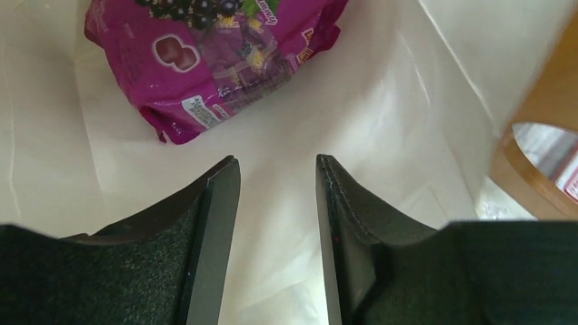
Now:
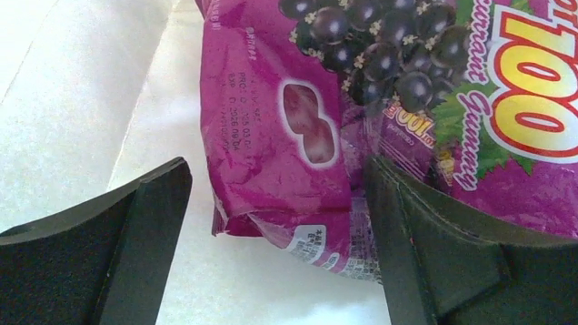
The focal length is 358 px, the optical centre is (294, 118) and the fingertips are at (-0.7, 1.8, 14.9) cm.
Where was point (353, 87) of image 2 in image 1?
[194, 23]
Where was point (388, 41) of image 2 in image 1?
out of view
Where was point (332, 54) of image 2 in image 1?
[175, 13]
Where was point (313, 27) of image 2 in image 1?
[159, 5]
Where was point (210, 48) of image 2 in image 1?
[107, 43]
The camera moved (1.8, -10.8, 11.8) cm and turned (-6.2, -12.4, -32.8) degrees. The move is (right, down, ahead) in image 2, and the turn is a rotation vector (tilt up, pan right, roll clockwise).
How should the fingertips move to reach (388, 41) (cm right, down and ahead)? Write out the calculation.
Match in image 1: out of view, so can't triangulate
Depth by eye ≈ 13.8 cm
Right of the camera = (x - centre x) * depth / focal length = (388 - 294) * 13.8 / 358 = 3.6 cm
Down from the camera = (y - centre y) * depth / focal length = (41 - 118) * 13.8 / 358 = -3.0 cm
Offset = (right, down, depth) - fingertips = (3.6, -3.0, 13.8) - (-0.7, 1.8, 14.9) = (4.3, -4.8, -1.1) cm
If I closed now, would that point be between the fingertips? no
